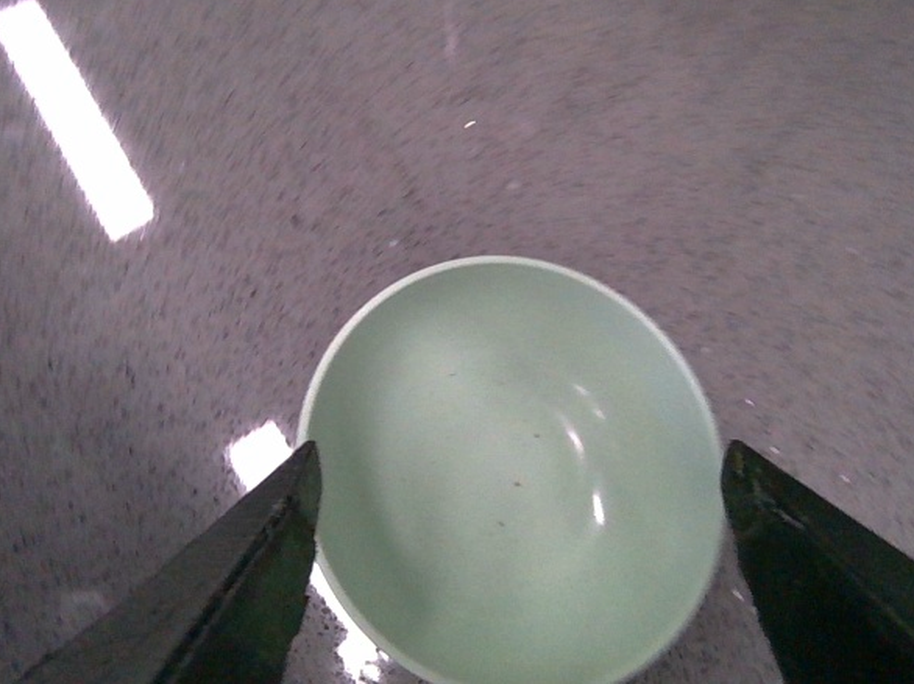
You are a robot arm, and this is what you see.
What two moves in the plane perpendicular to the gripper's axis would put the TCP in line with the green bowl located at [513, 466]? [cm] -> Move 1.2 centimetres to the right and 9.8 centimetres down.
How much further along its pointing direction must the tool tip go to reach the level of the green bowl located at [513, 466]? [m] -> Something like 0.101 metres.
